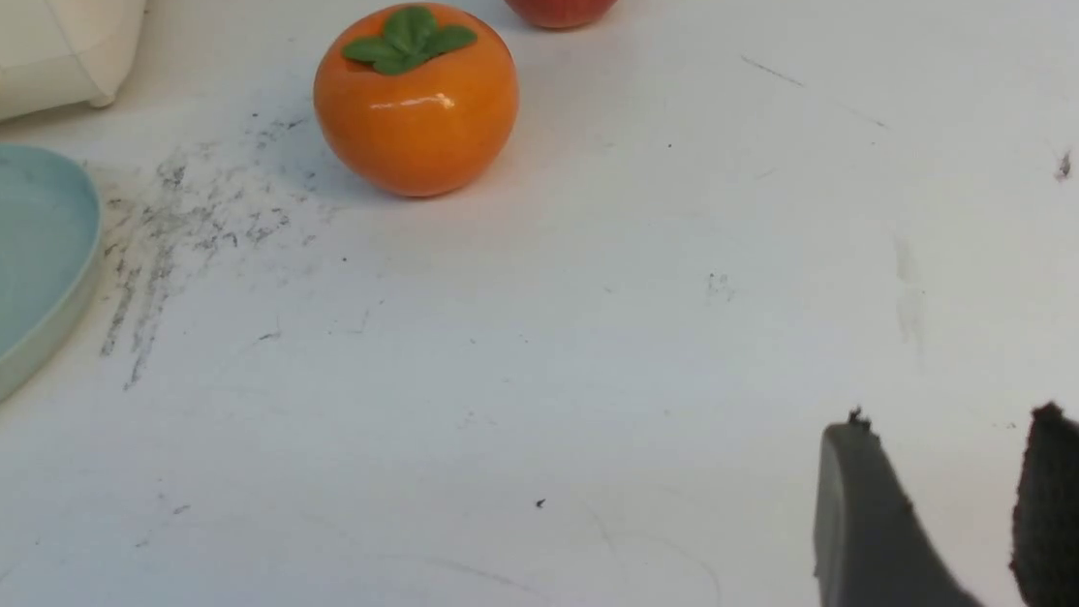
Which side, right or left, should the arm veer to avoid clipping the pale blue-green plate located at (32, 201)? Answer: right
If this photo were rotated 180 degrees, would the pale blue-green plate located at (32, 201) end up left of centre? Answer: no
